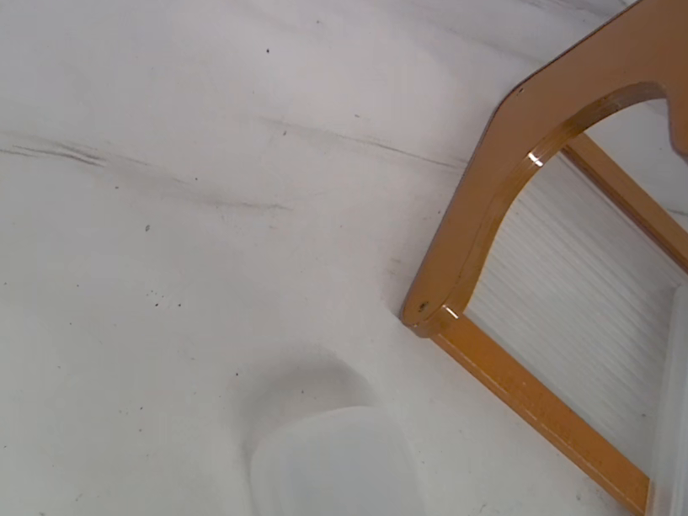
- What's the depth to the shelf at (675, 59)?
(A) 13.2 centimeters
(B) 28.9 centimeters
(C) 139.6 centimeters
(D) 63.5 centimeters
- B
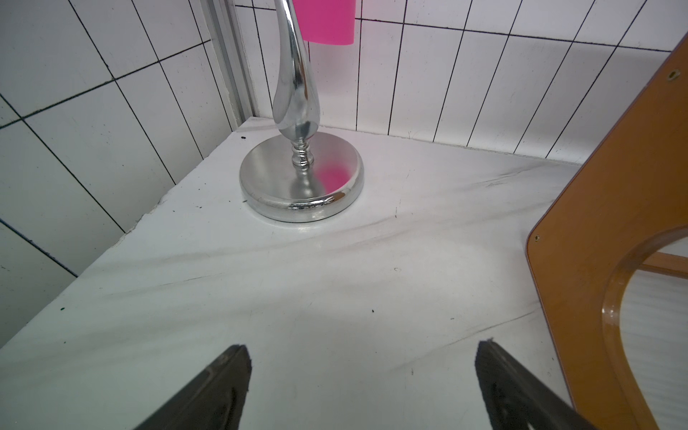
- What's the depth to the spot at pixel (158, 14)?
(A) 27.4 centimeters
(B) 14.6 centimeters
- A
